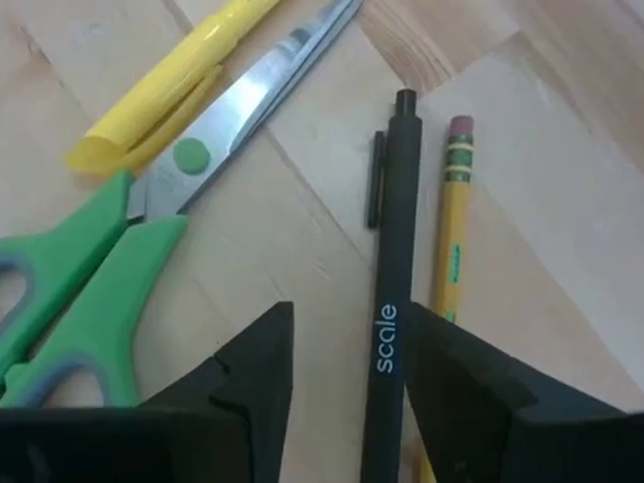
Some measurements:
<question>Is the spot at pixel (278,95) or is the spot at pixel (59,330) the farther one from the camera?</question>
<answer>the spot at pixel (278,95)</answer>
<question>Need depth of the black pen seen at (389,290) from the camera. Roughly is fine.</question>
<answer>12 centimetres</answer>
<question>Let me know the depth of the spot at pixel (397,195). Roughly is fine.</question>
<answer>13 centimetres</answer>
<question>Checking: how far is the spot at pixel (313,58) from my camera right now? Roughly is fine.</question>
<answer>14 centimetres</answer>
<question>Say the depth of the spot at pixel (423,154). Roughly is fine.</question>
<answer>14 centimetres</answer>
